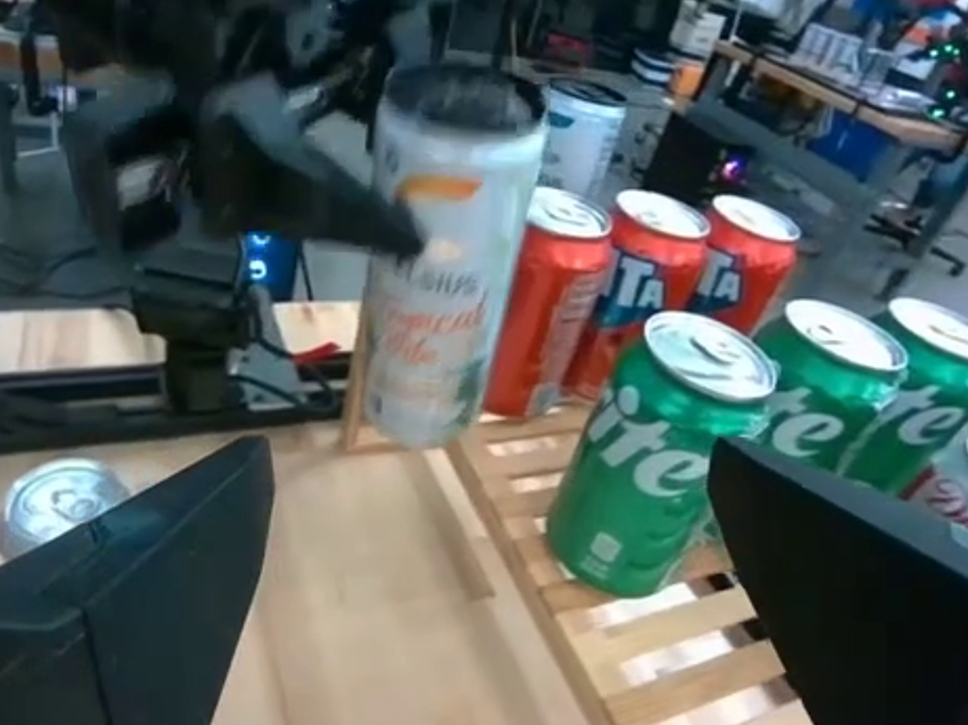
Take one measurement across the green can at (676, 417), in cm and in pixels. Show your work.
Actual span ≈ 12.8 cm
Endpoints: (582, 578), (729, 328)
Span in the image = sqrt((729 - 582)^2 + (578 - 328)^2) = 290 px
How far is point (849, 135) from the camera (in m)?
3.115
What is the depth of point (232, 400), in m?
0.570
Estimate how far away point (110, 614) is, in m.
0.062
